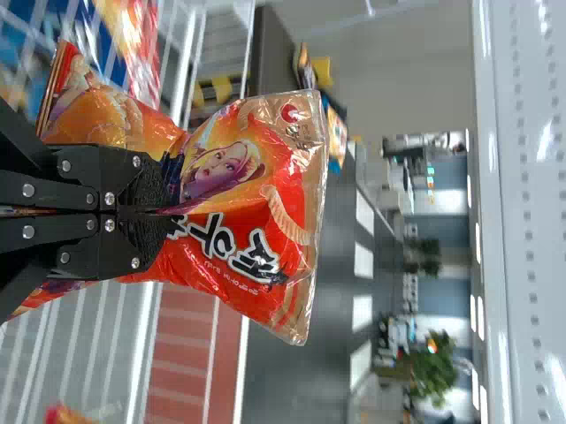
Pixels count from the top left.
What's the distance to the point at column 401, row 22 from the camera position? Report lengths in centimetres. 136.4
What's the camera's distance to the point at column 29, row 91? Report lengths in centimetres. 35.9
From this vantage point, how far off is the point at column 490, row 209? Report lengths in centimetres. 27.6
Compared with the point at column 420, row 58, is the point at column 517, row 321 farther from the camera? no
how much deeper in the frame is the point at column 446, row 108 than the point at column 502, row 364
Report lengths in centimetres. 145.2
